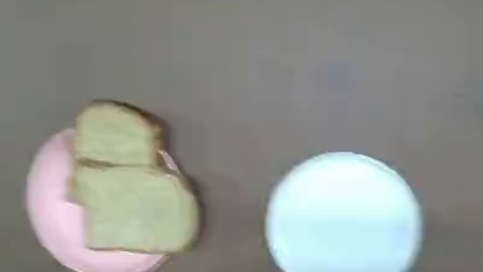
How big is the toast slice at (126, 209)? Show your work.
Physical size ≈ 14.1 cm
Edge pixels: (86, 208), (199, 211)
Size in pixels = sqrt((199 - 86)^2 + (211 - 208)^2) = 113 px
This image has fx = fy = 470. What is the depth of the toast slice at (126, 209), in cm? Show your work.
Depth = focal length * physical size / size in pixels = 470 * 14.1 / 113 = 58.6 cm
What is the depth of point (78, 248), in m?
0.601
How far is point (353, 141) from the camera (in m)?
0.588
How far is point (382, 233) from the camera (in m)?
0.579
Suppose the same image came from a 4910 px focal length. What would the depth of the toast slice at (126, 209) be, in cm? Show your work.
Depth = focal length * physical size / size in pixels = 4910 * 14.1 / 113 = 612.7 cm
